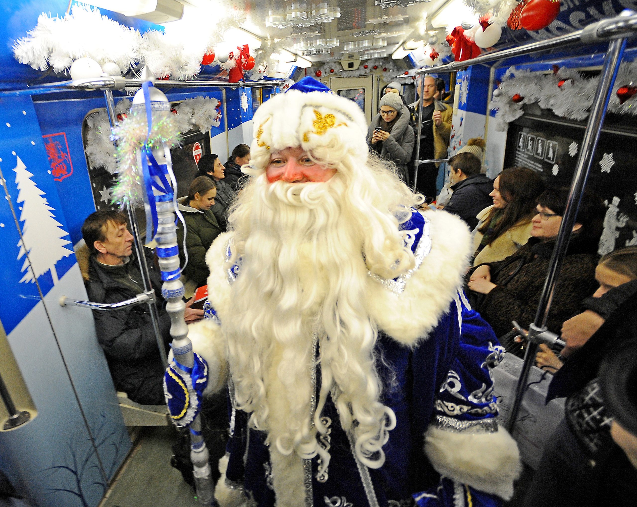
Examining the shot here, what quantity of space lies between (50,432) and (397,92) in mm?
5637

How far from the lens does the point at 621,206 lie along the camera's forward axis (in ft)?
6.74

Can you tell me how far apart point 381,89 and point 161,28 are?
1091cm

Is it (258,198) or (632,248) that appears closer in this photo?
(258,198)

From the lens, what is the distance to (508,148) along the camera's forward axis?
3938 mm

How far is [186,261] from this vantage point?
1.12 metres

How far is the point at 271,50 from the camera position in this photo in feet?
16.0

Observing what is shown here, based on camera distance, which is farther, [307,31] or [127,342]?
[307,31]

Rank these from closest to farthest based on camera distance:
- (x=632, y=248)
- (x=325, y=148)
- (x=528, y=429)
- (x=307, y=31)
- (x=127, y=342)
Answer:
(x=325, y=148) → (x=632, y=248) → (x=528, y=429) → (x=127, y=342) → (x=307, y=31)

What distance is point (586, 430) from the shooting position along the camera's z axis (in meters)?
0.77

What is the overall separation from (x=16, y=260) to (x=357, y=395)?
160 centimetres

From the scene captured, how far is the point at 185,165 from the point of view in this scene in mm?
4359

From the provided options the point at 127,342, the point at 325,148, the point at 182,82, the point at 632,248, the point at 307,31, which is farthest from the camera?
the point at 307,31

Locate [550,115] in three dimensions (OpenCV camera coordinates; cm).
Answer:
(192, -114, 302)

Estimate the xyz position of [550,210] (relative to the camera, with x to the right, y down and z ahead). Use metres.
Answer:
(1.29, -0.24, 2.04)

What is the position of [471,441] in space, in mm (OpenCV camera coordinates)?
(462, 568, 1104)

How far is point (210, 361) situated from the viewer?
133cm

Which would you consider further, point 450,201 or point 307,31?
point 307,31

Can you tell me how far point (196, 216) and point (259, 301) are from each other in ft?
7.91

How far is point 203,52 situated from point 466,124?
3325mm

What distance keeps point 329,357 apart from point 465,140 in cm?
457

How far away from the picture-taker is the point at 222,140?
552 centimetres

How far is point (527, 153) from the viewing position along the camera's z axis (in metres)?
3.49
